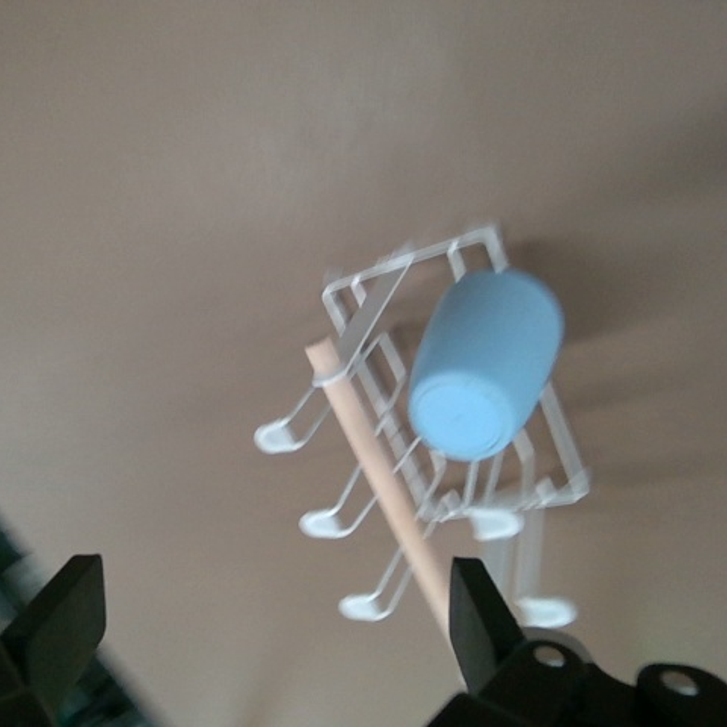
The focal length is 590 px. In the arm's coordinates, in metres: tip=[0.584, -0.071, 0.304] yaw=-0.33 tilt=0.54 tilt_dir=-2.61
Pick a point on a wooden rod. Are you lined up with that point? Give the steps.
Wooden rod: pixel (394, 500)
Going straight down, the gripper lands at: (453, 267)
Offset right in the image ≈ 0.003 m
Offset up in the image ≈ -0.075 m
Image right, in the arm's axes = (cos(yaw), sin(yaw)) = (cos(-0.33), sin(-0.33)) = (0.946, -0.324)
Image up, in the arm's axes = (-sin(yaw), cos(yaw)) = (0.324, 0.946)
Move = offset right × image right + offset up × image up = 0.003 × (0.946, -0.324) + (-0.075) × (0.324, 0.946) = (-0.021, -0.072) m
Goal = tip + move = (0.584, -0.071) + (-0.021, -0.072) = (0.563, -0.143) m
Length of the move = √((-0.021)² + (-0.072)²) = 0.075 m
Lined up (within 0.02 m)? 0.075 ≥ 0.02, so no
